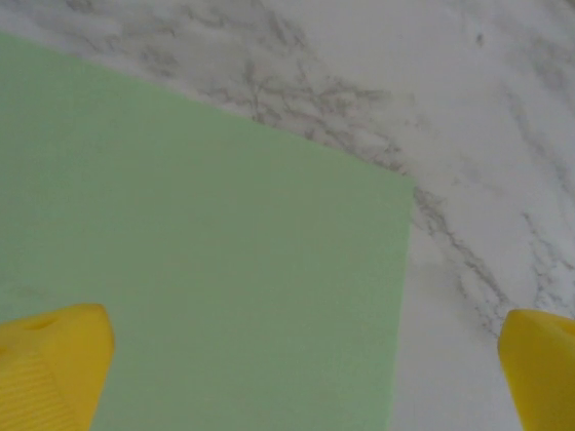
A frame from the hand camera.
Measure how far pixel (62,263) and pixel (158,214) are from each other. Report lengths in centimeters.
3.7 centimetres or so.

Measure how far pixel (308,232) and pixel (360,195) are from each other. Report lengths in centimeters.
3.4 centimetres or so.

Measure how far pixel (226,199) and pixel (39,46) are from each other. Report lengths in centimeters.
9.4 centimetres or so.

